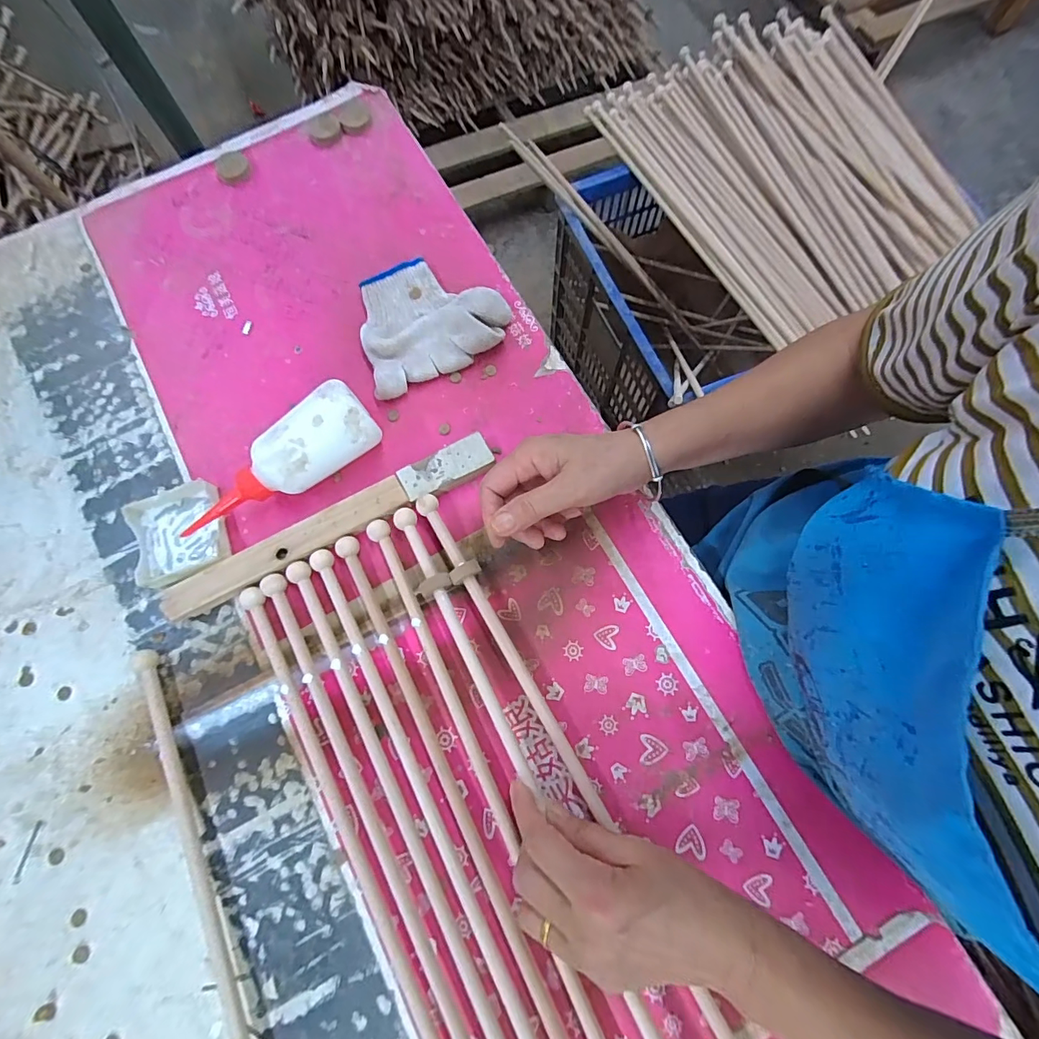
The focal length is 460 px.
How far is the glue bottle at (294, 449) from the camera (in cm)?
39.2
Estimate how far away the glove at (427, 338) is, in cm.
43.9
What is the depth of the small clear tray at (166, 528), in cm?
39.6
